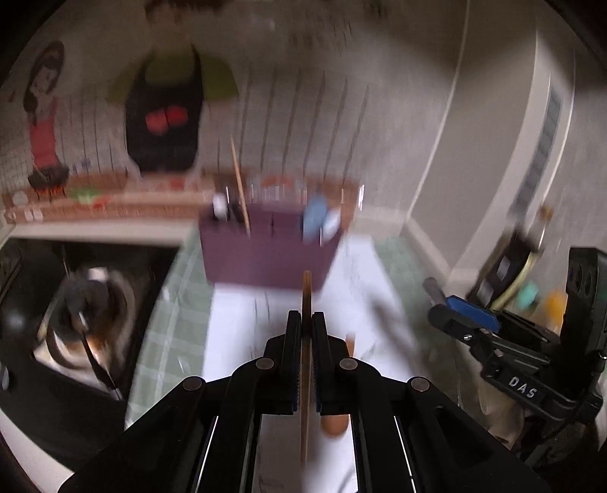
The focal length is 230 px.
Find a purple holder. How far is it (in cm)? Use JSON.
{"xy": [275, 257], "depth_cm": 30.0}
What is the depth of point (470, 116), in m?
0.294
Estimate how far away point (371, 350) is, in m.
0.295
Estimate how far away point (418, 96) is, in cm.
33.4
